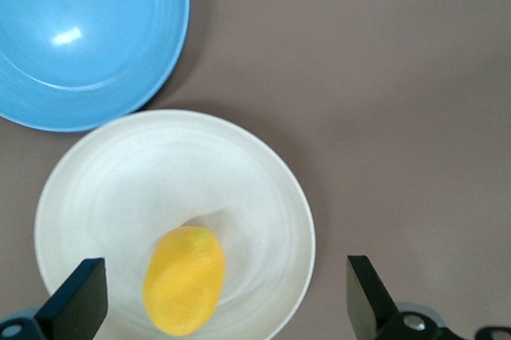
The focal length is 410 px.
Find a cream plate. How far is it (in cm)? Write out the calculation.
Pixel: (115, 198)
Edge pixels: (34, 237), (314, 237)
Size in the image = 314 − 34 = 280 px
Physical size ≈ 21.9 cm
Depth = focal length × physical size ÷ size in the image = 410 × 21.9 ÷ 280 = 32.1 cm
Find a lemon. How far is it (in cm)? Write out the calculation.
Pixel: (184, 280)
Edge pixels: (148, 268), (221, 292)
Size in the image = √((221 − 148)² + (292 − 268)²) = 77 px
Physical size ≈ 5.8 cm
Depth = focal length × physical size ÷ size in the image = 410 × 5.8 ÷ 77 = 30.9 cm
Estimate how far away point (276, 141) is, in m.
0.341
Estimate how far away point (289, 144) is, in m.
0.342
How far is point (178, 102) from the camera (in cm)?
33.0
